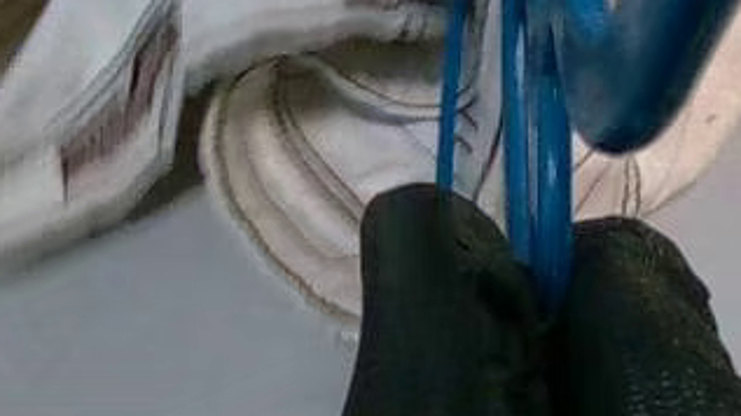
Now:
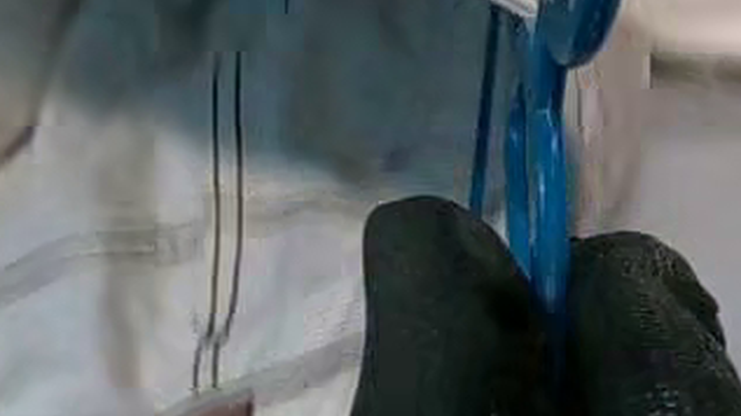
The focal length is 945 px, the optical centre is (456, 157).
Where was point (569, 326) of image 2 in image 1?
on the gripper
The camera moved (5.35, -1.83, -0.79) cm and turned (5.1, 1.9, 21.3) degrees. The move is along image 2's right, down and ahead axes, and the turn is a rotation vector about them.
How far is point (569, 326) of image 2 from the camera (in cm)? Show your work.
Same point in image 1: it moves with the camera, so can't triangulate
Depth ≈ 7.9 cm
